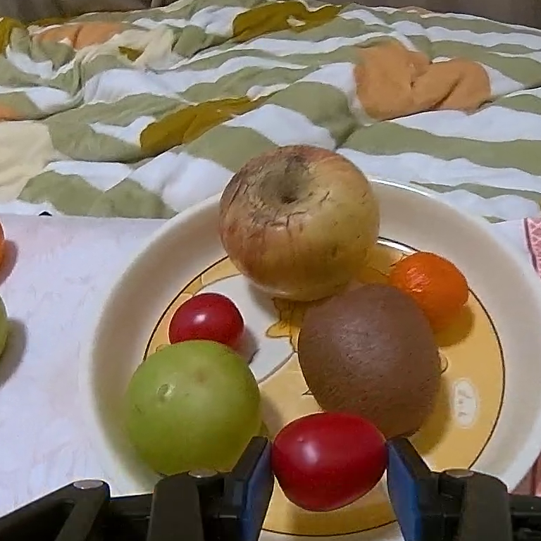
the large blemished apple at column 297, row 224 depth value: 21.0 cm
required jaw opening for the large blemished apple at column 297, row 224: 7.0 cm
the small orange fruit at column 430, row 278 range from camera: 22.1 cm
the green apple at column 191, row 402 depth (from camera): 17.3 cm
